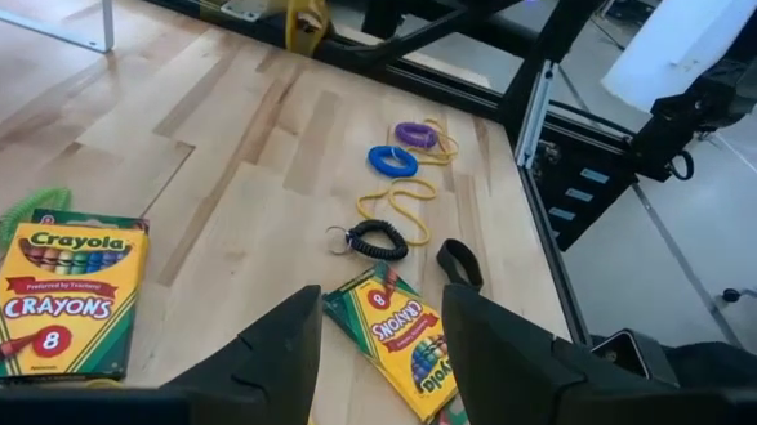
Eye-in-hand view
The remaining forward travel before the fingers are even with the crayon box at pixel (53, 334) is 0.092 metres.
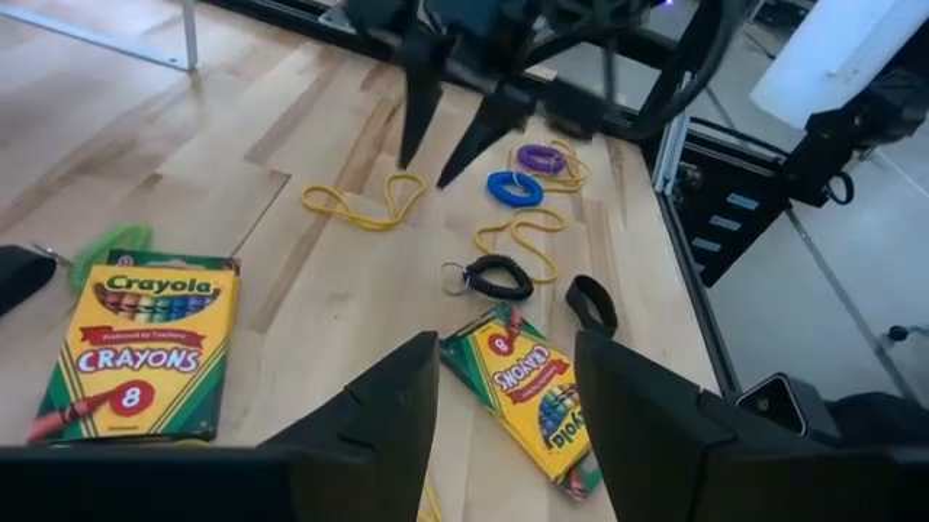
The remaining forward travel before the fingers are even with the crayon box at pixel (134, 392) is 0.091 metres.
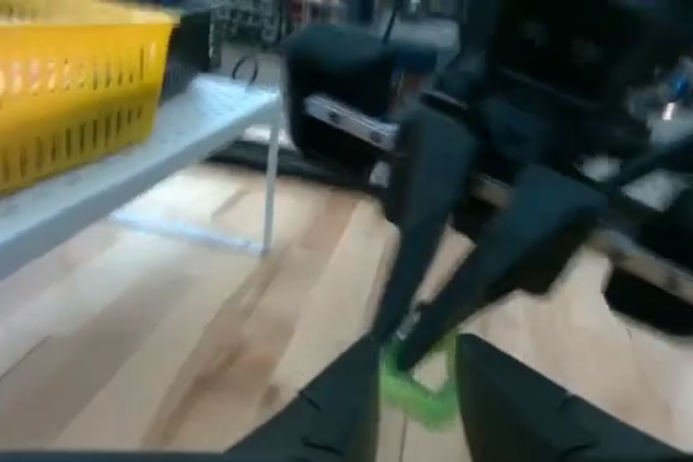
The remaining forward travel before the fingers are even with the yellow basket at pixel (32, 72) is 0.072 metres.
